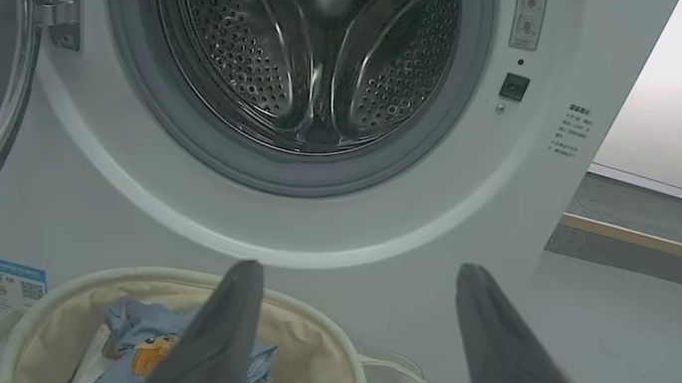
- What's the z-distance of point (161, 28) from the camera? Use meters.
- Maybe 0.473m.
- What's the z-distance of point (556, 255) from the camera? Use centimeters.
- About 123.7cm from the camera.
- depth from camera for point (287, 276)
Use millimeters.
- About 544mm.
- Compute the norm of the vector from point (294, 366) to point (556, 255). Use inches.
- Roughly 36.1in in a straight line.
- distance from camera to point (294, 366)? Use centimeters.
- The camera is 55.1cm from point (294, 366).
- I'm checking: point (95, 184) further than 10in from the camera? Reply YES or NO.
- YES
